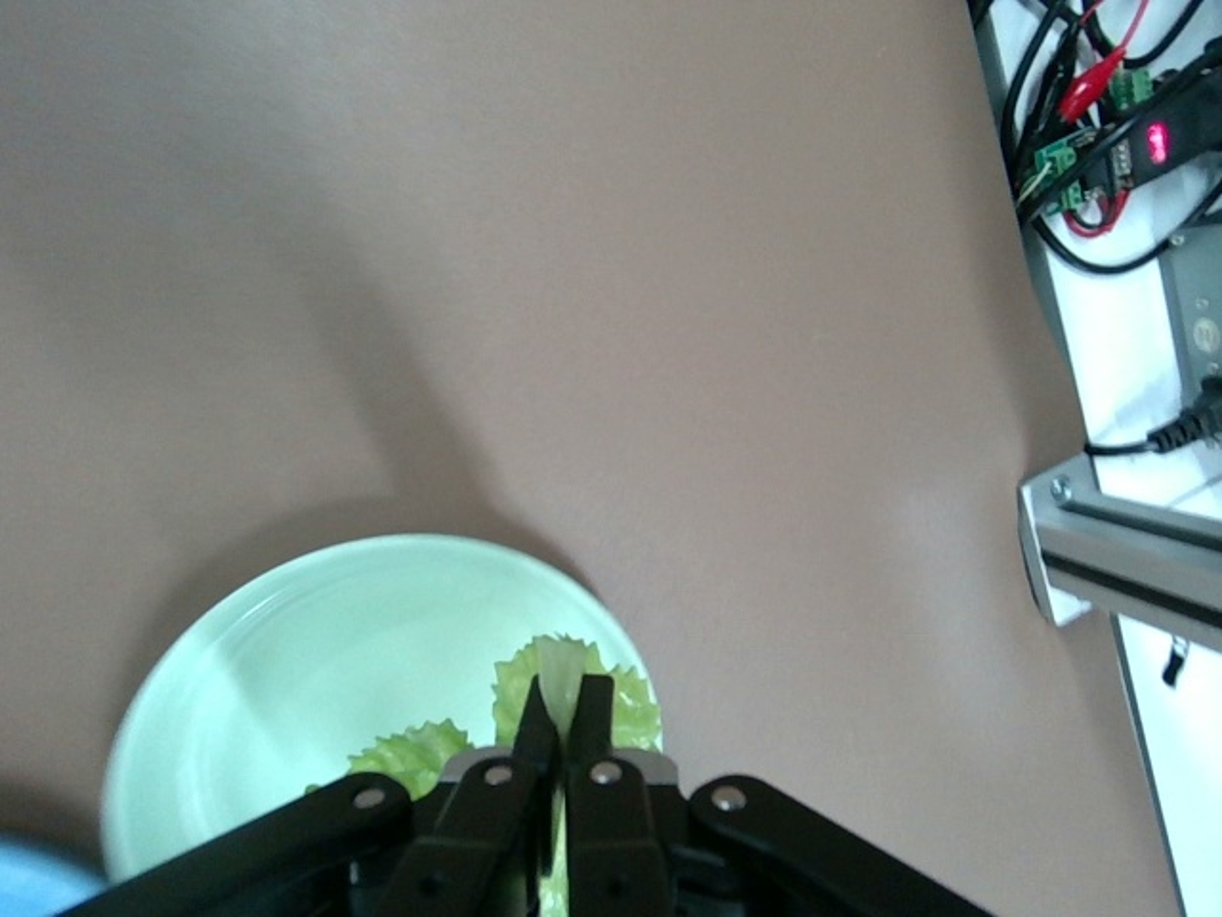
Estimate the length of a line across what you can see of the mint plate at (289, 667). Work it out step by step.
True span: about 16.7 cm
Edges: (111, 755), (575, 583)
Span in pixels = sqrt((575 - 111)^2 + (755 - 583)^2) = 495 px
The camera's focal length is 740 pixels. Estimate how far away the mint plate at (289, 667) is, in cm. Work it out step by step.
Distance from the camera = focal length * true span / span in pixels = 740 * 16.7 / 495 = 25.0 cm
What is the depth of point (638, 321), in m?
0.301
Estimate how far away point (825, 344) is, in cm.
32.5
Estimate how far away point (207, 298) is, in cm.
25.8
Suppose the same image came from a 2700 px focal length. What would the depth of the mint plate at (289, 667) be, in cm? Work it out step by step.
Distance from the camera = focal length * true span / span in pixels = 2700 * 16.7 / 495 = 91.1 cm
